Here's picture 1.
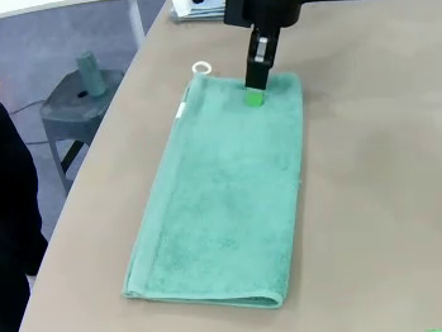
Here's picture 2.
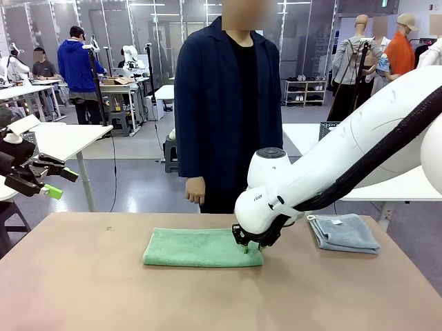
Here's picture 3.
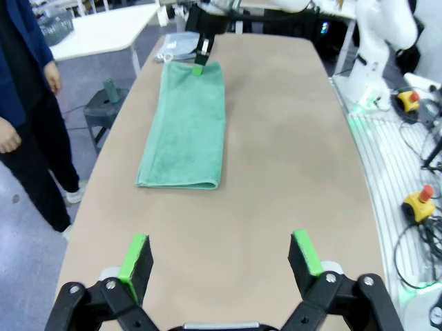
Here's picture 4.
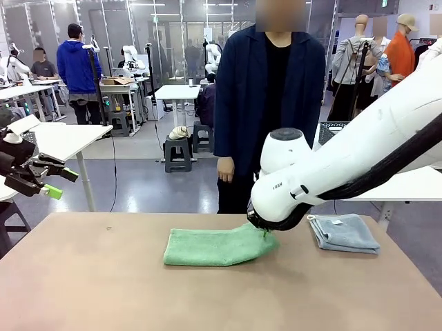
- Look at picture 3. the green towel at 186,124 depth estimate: 580 millimeters.
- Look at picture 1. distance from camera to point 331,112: 605 millimeters.
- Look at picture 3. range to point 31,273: 1158 millimeters.
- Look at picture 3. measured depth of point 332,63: 2277 millimeters.
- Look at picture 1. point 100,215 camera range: 539 millimeters.
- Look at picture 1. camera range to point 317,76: 660 millimeters.
